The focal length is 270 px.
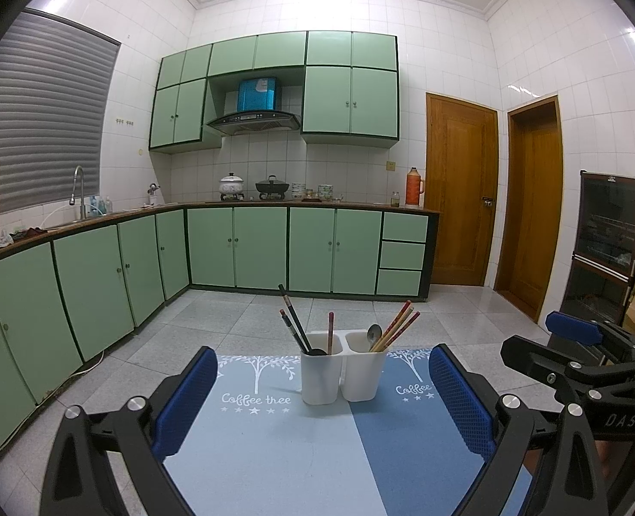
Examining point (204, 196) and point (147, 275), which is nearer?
point (147, 275)

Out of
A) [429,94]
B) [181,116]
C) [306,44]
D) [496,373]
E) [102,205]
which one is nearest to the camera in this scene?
[496,373]

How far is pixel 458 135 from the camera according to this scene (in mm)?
2253

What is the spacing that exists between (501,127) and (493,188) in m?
0.743

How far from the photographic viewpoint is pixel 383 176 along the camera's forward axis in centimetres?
243.3

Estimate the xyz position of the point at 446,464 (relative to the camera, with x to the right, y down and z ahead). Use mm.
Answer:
(202, 319, 279)

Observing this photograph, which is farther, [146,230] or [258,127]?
[258,127]

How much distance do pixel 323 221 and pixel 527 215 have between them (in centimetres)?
214.8

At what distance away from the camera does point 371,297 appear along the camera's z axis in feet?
7.128

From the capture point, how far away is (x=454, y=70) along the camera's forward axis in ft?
6.727

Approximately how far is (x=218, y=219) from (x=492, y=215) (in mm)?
2790

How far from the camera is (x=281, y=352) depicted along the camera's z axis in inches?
56.25

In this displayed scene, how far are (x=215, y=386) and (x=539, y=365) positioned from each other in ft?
1.731

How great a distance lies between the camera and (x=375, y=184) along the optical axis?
2455mm

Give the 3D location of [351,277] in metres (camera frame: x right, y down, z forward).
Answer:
(0.281, 0.159, 2.142)

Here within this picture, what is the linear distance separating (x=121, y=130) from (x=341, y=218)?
83.69 inches

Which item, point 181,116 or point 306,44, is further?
point 181,116

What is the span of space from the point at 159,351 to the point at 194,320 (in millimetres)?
439

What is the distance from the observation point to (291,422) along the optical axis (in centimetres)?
38.9

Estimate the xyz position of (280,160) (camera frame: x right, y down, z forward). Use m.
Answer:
(-0.370, -0.967, 2.464)

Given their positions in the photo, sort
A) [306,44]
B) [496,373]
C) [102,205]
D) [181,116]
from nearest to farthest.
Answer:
[496,373]
[102,205]
[306,44]
[181,116]

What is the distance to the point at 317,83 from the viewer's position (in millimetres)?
1850

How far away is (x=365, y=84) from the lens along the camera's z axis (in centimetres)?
182.4
